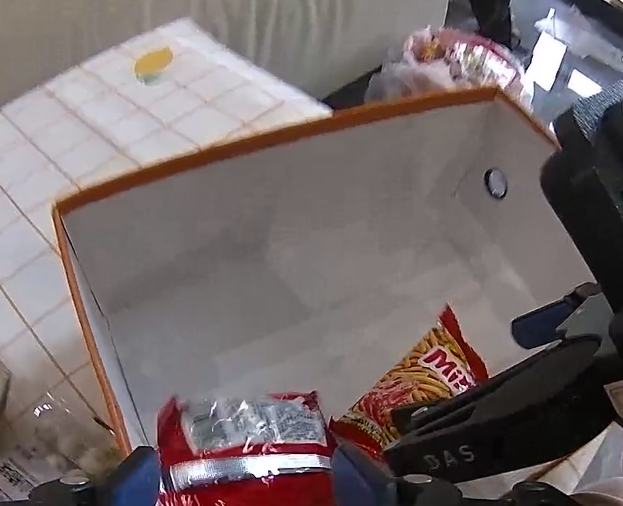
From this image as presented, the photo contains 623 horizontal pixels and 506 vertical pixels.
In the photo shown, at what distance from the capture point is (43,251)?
0.36 meters

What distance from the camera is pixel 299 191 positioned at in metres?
0.33

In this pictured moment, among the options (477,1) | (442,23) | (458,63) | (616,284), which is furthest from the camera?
(477,1)

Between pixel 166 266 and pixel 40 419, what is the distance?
0.13 m

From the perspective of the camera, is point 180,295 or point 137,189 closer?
point 137,189

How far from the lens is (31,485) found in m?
0.24

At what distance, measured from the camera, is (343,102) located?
0.94m

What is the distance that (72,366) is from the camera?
0.31m

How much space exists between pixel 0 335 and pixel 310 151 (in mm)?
239

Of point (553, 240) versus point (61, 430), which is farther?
point (553, 240)

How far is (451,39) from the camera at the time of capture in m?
0.92

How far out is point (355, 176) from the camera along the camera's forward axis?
0.34m

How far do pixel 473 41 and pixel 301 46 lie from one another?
357 mm

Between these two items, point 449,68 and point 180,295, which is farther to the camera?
point 449,68

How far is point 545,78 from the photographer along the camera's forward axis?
5.109ft

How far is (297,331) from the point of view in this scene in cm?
34.1

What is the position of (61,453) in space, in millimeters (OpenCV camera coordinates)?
(-140, 111, 259)

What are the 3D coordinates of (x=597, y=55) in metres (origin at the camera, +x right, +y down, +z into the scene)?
(0.998, -0.709, 1.559)

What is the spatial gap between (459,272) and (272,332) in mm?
148

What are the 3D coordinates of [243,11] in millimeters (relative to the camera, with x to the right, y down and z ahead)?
(-85, -341, 686)

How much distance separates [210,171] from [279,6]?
549 millimetres

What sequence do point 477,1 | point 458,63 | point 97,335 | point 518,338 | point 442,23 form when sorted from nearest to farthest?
point 97,335, point 518,338, point 458,63, point 442,23, point 477,1

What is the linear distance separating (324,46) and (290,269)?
571 mm
